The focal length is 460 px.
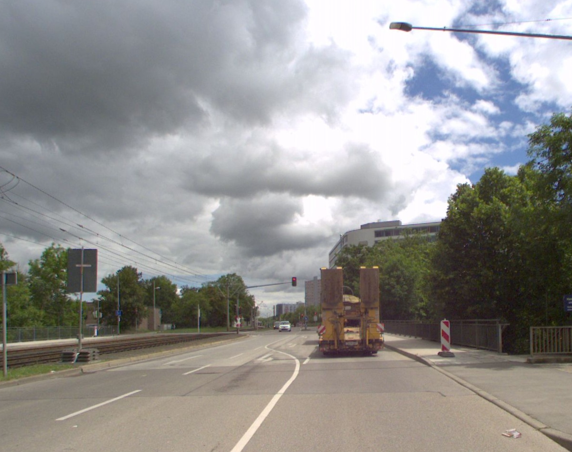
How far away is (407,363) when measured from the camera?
46.5 feet

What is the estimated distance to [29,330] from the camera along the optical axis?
42.2 metres

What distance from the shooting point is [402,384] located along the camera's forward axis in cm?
961

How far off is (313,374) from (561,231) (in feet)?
31.1

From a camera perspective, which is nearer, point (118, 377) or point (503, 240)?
point (118, 377)

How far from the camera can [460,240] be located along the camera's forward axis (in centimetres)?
2188

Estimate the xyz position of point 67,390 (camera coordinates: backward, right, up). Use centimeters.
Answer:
(-1082, -490, -374)

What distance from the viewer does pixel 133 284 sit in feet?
229

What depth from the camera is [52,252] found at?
168ft

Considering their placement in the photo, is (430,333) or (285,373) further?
(430,333)

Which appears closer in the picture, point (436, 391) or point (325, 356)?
point (436, 391)

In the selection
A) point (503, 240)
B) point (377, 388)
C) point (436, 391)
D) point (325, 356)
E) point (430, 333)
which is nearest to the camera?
point (436, 391)

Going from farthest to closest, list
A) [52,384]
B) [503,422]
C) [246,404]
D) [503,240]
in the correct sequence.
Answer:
1. [503,240]
2. [52,384]
3. [246,404]
4. [503,422]

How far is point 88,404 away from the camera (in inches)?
343

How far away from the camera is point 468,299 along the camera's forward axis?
2132cm

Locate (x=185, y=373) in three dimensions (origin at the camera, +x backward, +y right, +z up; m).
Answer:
(-13.38, -2.86, -4.24)

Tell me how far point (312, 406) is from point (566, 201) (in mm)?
10841

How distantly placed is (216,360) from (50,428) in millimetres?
11680

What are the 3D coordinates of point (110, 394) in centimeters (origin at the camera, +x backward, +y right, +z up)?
(-978, -361, -349)

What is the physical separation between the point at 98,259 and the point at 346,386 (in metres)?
11.2

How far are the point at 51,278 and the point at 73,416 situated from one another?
46.6 m

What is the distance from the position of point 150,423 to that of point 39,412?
254 centimetres

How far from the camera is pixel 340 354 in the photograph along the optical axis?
19019 mm
